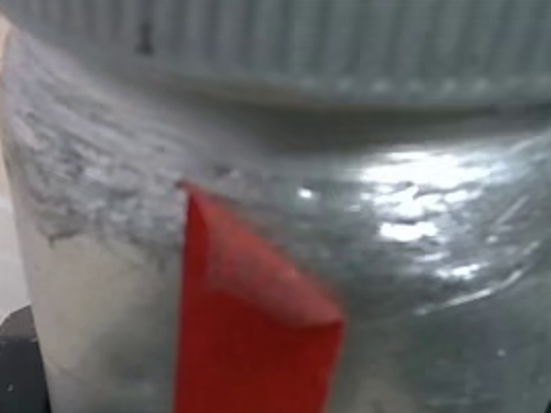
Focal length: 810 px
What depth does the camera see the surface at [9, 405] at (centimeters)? 6.7 centimeters
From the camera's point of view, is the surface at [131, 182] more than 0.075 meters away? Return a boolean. false
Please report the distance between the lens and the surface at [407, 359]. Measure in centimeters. 5.5 centimeters
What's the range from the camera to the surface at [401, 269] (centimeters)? 5.4 centimeters
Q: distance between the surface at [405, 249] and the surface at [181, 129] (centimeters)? 1.7 centimeters
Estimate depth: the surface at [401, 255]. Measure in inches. 2.1 inches
